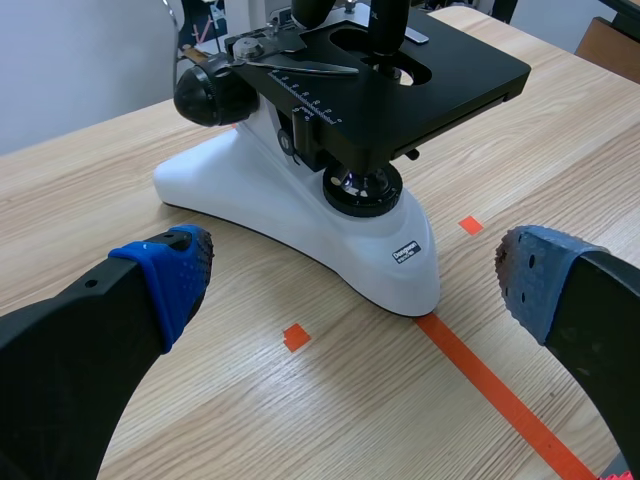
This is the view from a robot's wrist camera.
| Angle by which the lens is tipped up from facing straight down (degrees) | 39° |
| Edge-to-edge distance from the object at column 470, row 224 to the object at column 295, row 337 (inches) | 7.7 in |
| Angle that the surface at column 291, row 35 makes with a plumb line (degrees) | 90° |
